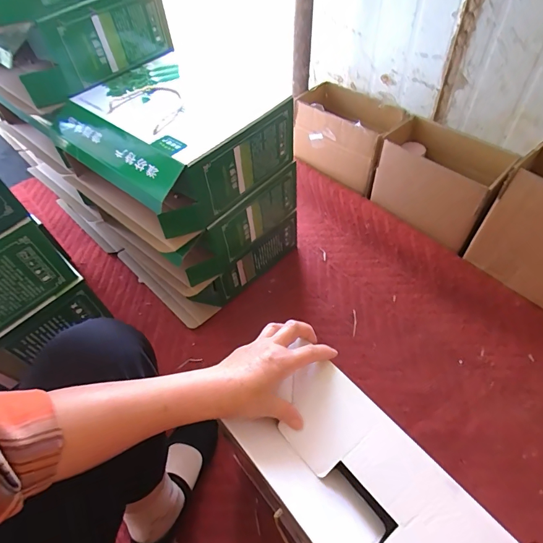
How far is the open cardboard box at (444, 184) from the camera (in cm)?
89.7
